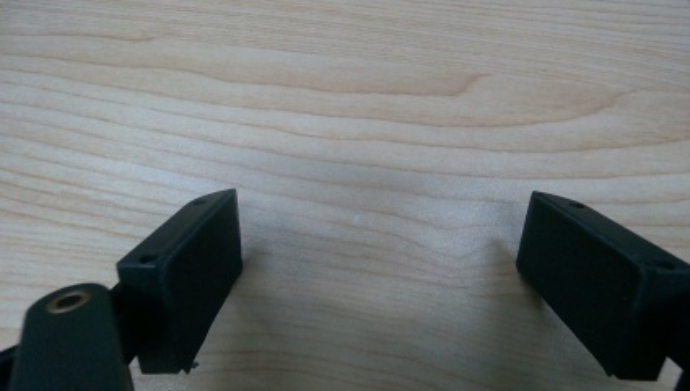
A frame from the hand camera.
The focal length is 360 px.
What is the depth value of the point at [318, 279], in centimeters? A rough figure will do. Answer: approximately 13 cm
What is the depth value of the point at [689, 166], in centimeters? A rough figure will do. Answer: approximately 14 cm
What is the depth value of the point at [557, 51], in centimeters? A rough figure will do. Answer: approximately 16 cm
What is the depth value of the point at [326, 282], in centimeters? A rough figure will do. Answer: approximately 13 cm
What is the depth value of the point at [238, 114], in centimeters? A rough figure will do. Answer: approximately 15 cm
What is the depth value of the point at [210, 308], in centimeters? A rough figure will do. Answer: approximately 8 cm
